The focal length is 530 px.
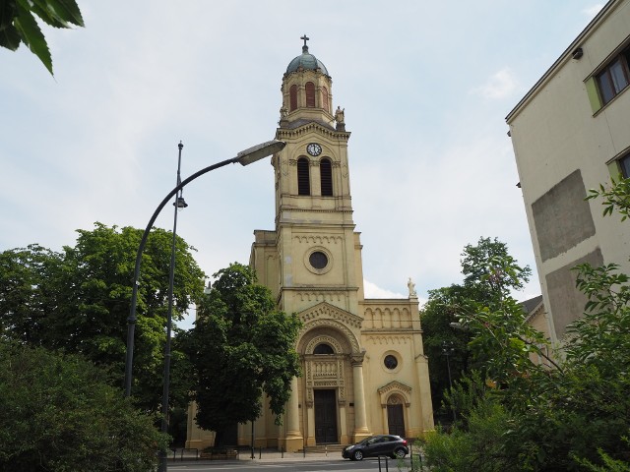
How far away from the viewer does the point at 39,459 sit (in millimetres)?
9148

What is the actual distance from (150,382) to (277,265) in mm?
19070

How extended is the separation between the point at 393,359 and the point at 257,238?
48.0ft

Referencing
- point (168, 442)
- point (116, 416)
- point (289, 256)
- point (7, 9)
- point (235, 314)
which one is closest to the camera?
point (7, 9)

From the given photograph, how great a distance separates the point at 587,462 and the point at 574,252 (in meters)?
12.0

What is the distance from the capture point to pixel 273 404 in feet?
98.0

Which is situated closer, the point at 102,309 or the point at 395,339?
the point at 102,309

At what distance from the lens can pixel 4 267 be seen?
28156 mm

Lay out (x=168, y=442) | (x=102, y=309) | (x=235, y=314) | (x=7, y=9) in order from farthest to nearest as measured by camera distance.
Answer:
1. (x=235, y=314)
2. (x=102, y=309)
3. (x=168, y=442)
4. (x=7, y=9)

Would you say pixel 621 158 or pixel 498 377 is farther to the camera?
pixel 621 158

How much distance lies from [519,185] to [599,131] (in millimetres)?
4793

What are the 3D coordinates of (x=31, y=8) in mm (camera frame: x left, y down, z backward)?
(1182, -948, -2193)

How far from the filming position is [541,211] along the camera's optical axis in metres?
16.8

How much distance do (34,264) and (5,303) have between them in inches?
131

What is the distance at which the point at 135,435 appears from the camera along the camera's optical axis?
11.2 meters

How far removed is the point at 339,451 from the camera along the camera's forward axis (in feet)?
111

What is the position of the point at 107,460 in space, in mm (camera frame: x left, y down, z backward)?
(3943, 4280, -10031)

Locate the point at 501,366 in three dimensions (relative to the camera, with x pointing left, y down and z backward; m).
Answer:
(-2.37, 1.66, -6.69)

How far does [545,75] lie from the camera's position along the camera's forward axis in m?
16.4

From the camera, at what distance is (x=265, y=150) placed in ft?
37.4

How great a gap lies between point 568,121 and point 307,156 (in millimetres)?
28554

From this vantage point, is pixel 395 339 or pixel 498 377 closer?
pixel 498 377

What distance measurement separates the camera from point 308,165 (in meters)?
42.6
